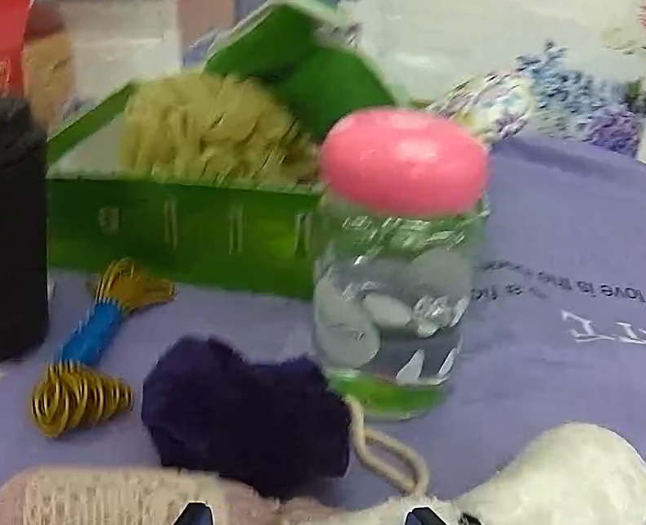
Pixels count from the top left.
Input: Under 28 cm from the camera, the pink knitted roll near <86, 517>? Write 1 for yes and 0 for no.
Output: 1
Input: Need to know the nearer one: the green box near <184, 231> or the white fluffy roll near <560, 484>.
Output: The white fluffy roll.
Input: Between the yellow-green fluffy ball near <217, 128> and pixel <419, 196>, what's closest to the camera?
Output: Pixel <419, 196>.
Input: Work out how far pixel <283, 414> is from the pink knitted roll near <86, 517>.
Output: Approximately 7.1 cm.
